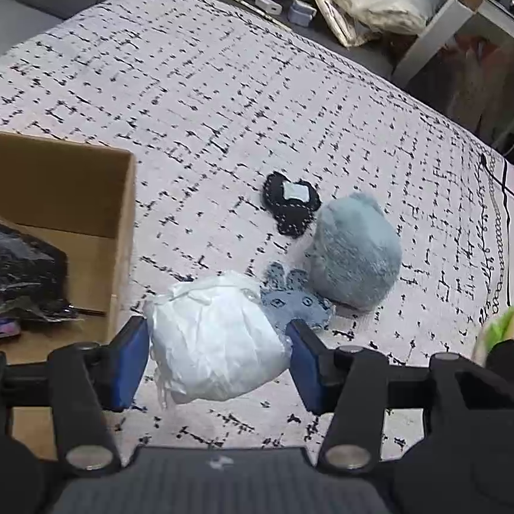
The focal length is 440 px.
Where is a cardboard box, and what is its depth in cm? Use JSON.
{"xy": [67, 193], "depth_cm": 30.5}
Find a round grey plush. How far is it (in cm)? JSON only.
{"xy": [357, 249], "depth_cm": 31.6}
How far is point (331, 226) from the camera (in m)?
0.328
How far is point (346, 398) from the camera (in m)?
0.078
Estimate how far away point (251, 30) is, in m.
0.651
